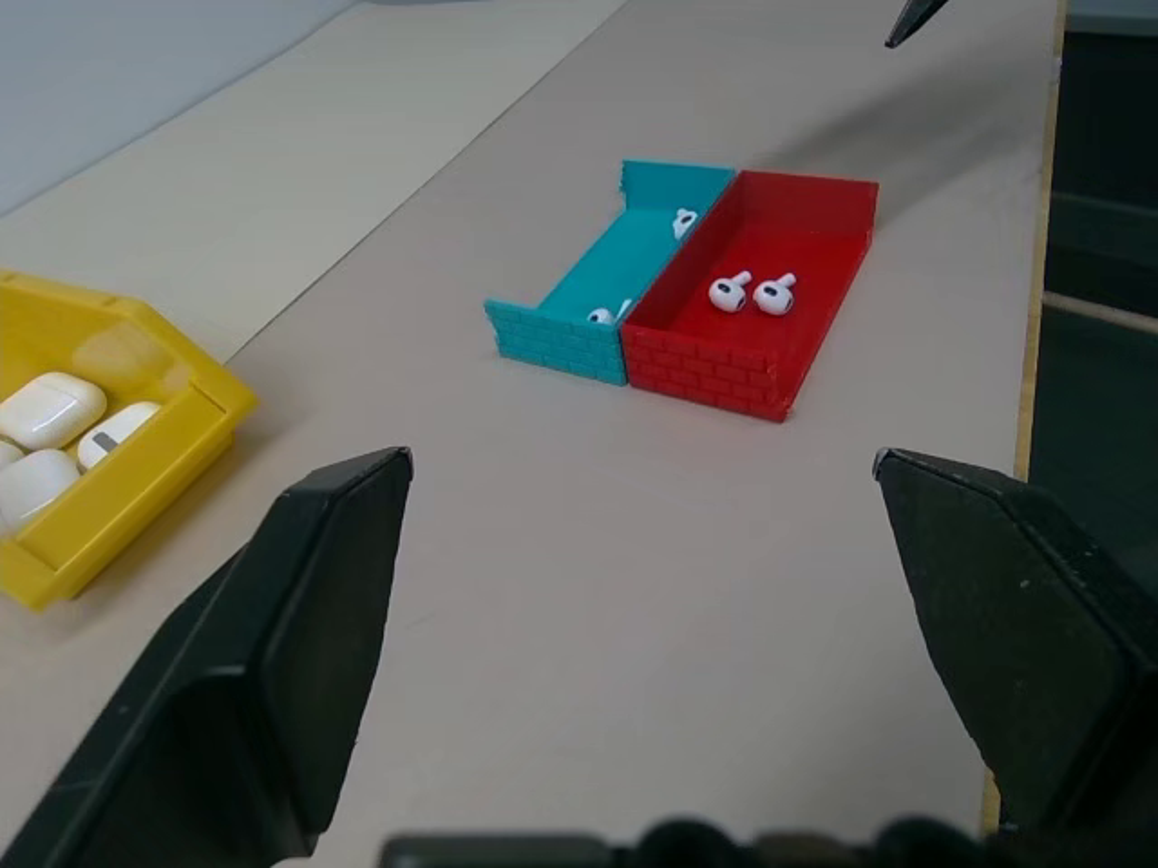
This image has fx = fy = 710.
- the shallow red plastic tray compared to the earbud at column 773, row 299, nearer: the earbud
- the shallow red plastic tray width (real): 0.079 m
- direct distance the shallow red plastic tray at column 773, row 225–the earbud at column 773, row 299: 0.083 m
